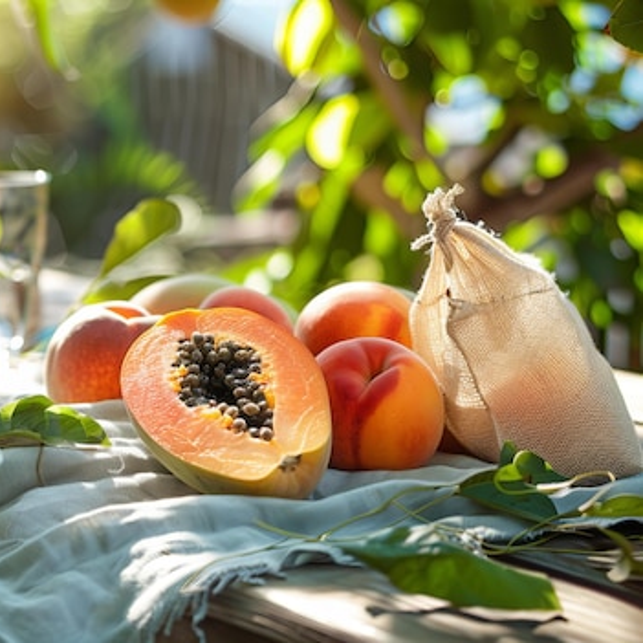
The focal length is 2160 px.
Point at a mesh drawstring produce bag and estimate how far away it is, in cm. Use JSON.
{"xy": [513, 354], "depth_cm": 113.8}
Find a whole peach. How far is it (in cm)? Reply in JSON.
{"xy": [381, 405], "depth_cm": 114.7}
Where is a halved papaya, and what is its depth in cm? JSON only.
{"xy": [229, 403], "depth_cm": 114.4}
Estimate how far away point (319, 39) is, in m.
1.876
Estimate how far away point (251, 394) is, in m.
1.130
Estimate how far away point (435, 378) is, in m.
1.178
